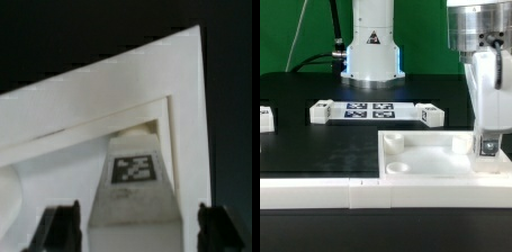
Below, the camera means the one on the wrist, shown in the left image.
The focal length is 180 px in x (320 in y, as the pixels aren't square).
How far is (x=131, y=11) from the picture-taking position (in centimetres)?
13.4

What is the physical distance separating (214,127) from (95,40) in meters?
0.102

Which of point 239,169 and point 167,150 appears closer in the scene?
point 167,150

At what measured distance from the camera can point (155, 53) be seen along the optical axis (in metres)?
0.110

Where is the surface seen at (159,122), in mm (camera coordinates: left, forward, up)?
(-20, 115, 1)

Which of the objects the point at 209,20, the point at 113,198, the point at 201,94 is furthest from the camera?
the point at 209,20

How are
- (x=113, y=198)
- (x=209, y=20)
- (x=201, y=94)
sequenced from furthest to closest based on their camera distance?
(x=209, y=20)
(x=201, y=94)
(x=113, y=198)

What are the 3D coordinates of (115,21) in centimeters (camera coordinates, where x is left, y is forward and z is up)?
(1.0, 13.5, 4.4)

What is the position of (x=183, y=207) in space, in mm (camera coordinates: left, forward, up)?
(-38, 122, -32)

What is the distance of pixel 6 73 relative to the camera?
0.142 m

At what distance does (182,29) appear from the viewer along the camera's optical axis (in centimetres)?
13.4

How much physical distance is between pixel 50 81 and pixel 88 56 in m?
0.034

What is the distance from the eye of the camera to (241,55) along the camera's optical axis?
135 millimetres

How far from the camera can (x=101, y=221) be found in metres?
0.062

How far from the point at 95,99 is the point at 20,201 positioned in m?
0.088

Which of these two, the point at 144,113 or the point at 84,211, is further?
the point at 84,211

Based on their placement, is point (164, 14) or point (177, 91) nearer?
point (177, 91)

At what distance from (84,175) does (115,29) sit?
0.071 m

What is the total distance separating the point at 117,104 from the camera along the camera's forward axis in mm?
115

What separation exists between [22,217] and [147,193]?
13.3 cm

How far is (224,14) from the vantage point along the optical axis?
0.132m

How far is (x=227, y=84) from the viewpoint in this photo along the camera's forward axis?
0.138 metres

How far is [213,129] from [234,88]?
0.024 m
